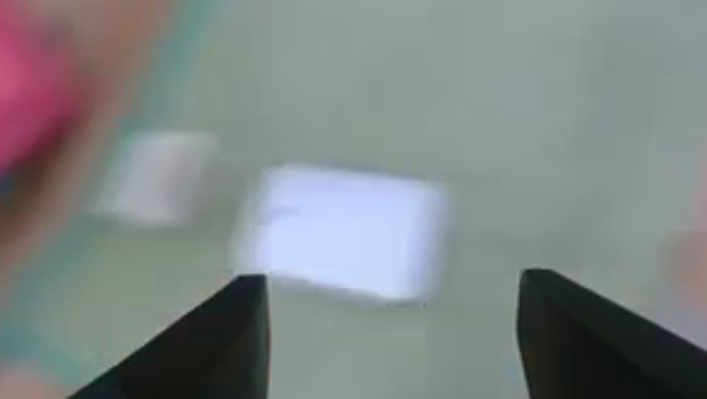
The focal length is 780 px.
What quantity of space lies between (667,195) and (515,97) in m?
0.05

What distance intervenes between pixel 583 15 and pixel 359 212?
0.10 m

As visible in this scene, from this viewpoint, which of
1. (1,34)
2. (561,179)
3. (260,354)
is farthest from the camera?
(561,179)

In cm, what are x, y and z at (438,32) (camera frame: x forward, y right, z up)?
(25.0, 2.7, 5.4)

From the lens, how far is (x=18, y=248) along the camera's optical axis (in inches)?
9.37

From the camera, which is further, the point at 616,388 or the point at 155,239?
the point at 155,239

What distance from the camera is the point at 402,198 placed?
0.24 metres

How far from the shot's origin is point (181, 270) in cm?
23.6

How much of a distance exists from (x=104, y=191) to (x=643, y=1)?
182 millimetres

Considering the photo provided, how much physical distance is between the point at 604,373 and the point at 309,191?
0.533ft

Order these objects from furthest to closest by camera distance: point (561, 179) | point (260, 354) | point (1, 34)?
1. point (561, 179)
2. point (1, 34)
3. point (260, 354)

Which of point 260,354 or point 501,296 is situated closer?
point 260,354

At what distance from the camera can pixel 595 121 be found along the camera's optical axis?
0.24 m

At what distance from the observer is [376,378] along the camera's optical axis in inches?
9.00

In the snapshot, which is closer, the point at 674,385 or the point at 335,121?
the point at 674,385

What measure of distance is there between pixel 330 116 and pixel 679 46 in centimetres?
11.2

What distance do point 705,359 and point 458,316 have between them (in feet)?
0.51

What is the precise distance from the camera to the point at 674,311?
23.1cm

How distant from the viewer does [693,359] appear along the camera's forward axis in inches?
3.10

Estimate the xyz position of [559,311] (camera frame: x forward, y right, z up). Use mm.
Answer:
(91, 24, -13)

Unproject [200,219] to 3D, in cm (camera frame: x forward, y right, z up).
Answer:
(23.9, -4.7, -0.6)

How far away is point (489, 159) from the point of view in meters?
0.24

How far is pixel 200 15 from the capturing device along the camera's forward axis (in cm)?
25.2
